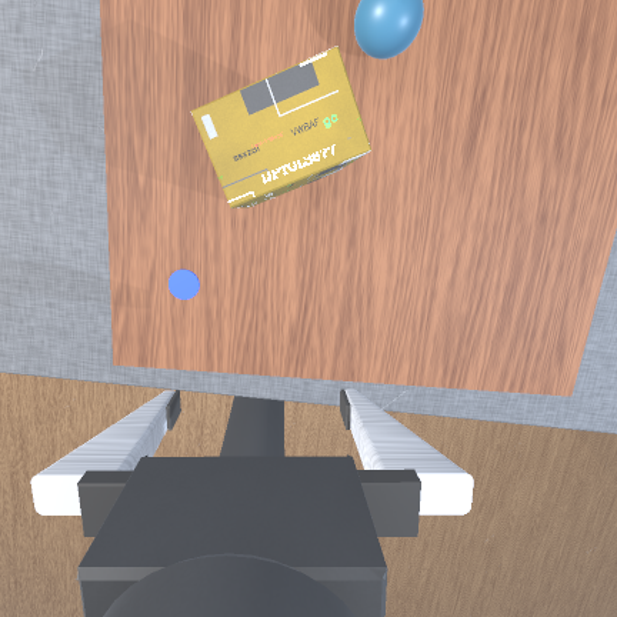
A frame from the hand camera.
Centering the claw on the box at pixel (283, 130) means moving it one centimetre to the right and twelve centimetres up.
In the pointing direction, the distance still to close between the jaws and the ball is six centimetres.
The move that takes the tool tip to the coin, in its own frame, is six centimetres to the left, three centimetres up and ten centimetres forward.
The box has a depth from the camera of fourteen centimetres.
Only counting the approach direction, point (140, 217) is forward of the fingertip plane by ten centimetres.
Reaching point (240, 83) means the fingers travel two centimetres to the left, eighteen centimetres up and ten centimetres forward.
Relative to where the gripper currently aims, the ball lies seven centimetres to the right and twenty centimetres up.
